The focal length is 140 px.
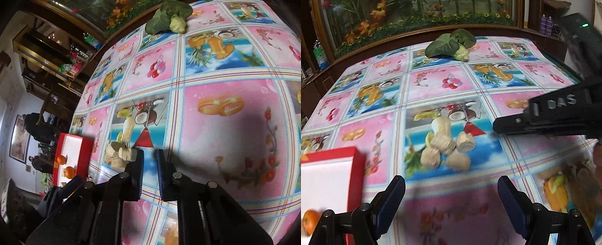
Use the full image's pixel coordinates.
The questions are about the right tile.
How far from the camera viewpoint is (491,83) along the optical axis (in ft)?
0.866

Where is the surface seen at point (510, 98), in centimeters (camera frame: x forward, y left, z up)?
(22.9, -9.9, 4.1)

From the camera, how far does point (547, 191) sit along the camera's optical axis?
11.9cm

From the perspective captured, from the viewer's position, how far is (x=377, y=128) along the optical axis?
204mm

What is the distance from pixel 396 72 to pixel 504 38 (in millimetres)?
394

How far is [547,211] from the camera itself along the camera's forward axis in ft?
0.189

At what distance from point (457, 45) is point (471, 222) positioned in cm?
36.0

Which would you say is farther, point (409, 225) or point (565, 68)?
point (565, 68)

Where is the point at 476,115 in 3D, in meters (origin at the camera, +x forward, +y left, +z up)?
(0.206, -0.035, 0.011)

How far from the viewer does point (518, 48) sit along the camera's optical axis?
420 mm

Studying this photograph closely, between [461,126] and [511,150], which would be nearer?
[511,150]

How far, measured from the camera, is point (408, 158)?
0.538 ft

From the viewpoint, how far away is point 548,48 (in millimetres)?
1012

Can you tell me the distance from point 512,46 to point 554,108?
1.538 feet

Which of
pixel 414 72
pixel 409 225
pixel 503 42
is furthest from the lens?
pixel 503 42

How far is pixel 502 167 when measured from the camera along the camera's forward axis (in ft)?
0.480

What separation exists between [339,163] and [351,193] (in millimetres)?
73
